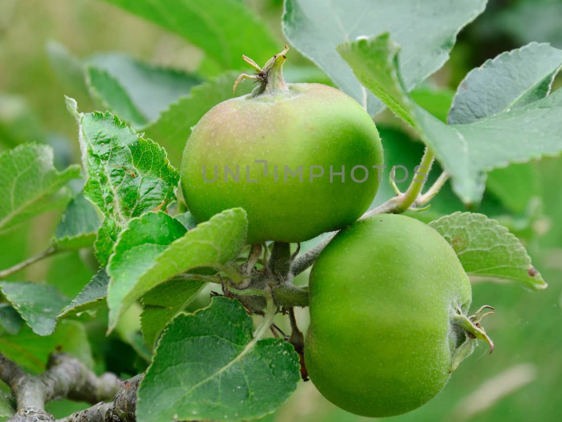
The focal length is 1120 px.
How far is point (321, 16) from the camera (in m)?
0.382
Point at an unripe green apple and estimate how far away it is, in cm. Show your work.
Location: (387, 316)
Opposite edges: (369, 415), (405, 216)
Size in the image = √((405 - 369)² + (415 - 216)²) = 202 px
Physical size ≈ 5.3 cm
Depth = focal length × physical size / size in the image = 1120 × 5.3 / 202 = 29.4 cm
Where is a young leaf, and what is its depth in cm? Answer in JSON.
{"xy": [505, 126], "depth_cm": 29.5}
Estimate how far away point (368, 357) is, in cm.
29.0
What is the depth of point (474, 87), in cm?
33.4
